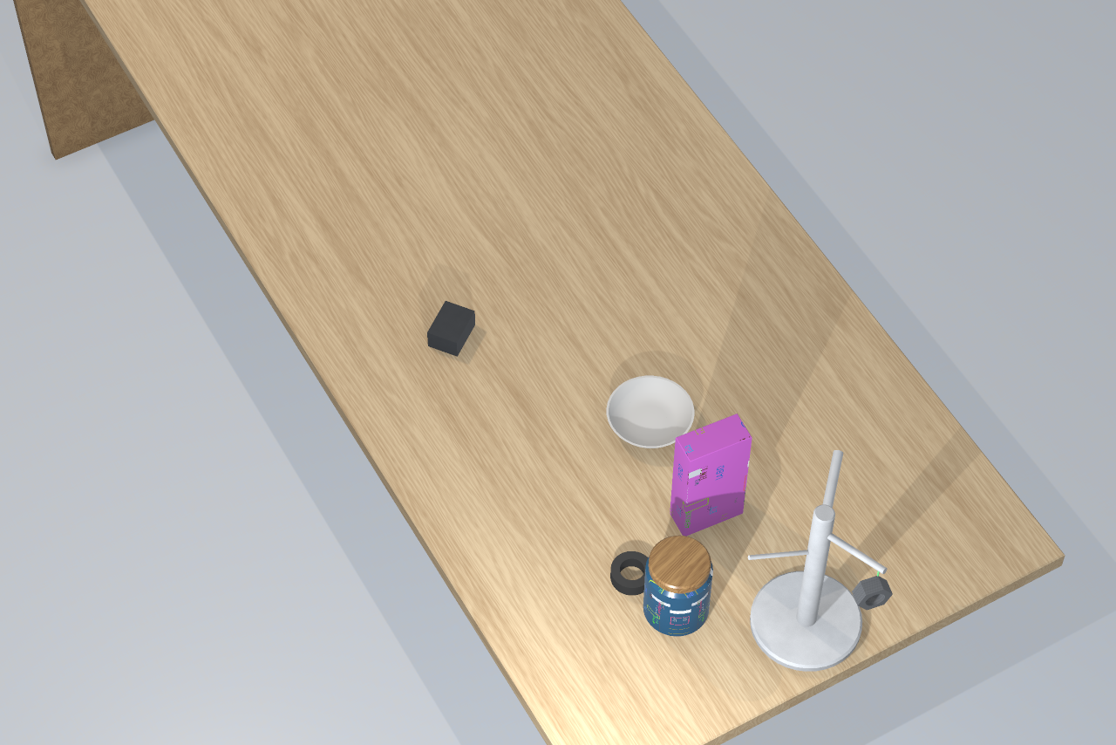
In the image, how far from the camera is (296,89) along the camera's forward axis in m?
3.681

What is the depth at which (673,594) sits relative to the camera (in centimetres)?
306.1

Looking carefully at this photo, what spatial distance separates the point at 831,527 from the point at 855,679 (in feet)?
3.687

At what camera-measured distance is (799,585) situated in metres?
3.173

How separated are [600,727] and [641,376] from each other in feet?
1.710

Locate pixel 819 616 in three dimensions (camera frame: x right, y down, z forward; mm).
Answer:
(334, 310, 3147)

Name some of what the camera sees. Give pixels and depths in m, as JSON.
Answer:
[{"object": "jar", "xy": [677, 585], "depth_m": 3.049}]

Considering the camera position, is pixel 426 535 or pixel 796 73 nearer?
pixel 426 535

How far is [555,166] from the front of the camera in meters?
3.596

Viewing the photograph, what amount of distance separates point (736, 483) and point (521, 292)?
18.58 inches

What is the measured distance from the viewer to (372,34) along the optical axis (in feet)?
12.289

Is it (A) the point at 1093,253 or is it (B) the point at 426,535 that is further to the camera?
(A) the point at 1093,253

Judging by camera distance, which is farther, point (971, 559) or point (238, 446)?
point (238, 446)

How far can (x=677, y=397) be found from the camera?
3343 mm

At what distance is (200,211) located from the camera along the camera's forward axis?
457.9cm

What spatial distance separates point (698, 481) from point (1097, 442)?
4.533 feet

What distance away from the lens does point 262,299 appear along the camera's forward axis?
14.636 feet

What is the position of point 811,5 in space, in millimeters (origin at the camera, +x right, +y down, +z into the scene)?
(501, -725, 4887)
